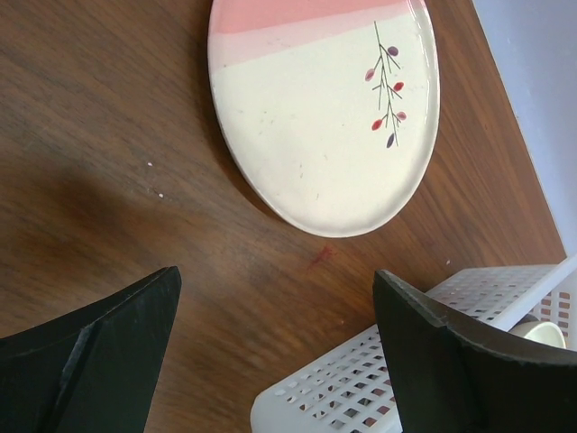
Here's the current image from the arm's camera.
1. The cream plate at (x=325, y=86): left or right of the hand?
right
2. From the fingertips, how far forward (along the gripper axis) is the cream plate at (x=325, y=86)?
14.0 cm
